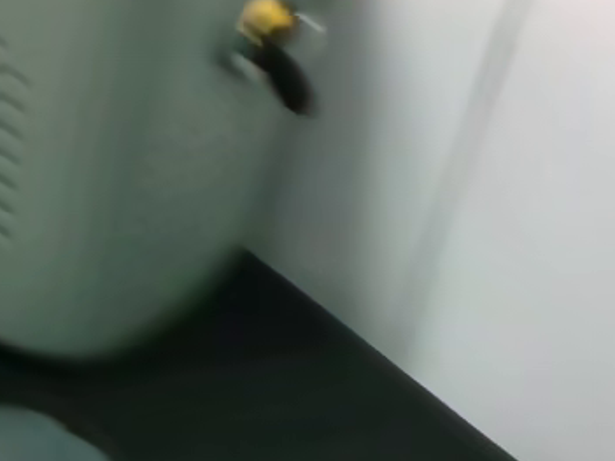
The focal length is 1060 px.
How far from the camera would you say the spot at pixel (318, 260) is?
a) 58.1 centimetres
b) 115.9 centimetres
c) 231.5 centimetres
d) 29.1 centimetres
a
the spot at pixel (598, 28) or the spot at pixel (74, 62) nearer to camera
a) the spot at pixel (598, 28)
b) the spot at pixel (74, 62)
b
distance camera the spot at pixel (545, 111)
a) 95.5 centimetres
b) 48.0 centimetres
b
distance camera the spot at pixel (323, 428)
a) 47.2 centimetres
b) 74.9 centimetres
a
